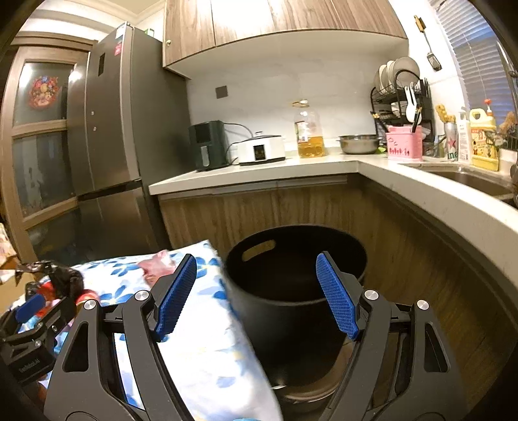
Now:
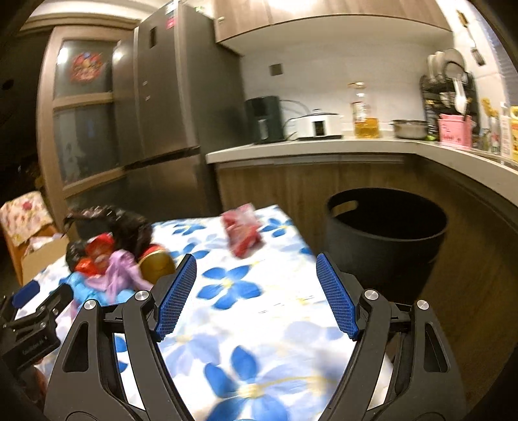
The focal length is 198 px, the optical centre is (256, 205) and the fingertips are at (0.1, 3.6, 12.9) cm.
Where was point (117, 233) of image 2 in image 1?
[55, 283]
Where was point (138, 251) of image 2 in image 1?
[72, 299]
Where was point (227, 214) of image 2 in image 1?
[141, 264]
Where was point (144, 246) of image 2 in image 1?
[76, 295]
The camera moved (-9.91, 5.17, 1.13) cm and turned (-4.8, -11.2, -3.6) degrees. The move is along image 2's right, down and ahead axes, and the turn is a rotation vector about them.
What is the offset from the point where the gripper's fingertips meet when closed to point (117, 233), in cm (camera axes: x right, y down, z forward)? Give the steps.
Match in image 1: (55, 283)
Lens distortion: too large to triangulate
Estimated depth ~ 24.0 cm
Right of the camera ~ -20.8 cm
Down from the camera ~ 4.1 cm
From the fingertips = (right, down, depth) - fingertips = (-20.8, 4.1, 24.0) - (0.1, 3.6, 12.9) = (-20.9, 0.5, 11.1) cm
Between the fingers? no
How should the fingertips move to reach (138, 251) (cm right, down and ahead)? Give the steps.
Match in image 1: (72, 299)
Lens distortion: too large to triangulate
Estimated depth ~ 24.9 cm
Right of the camera ~ -17.4 cm
Down from the camera ~ 6.7 cm
From the fingertips = (right, down, depth) - fingertips = (-17.4, 6.7, 24.9) - (0.1, 3.6, 12.9) = (-17.5, 3.1, 12.0) cm
Between the fingers? no
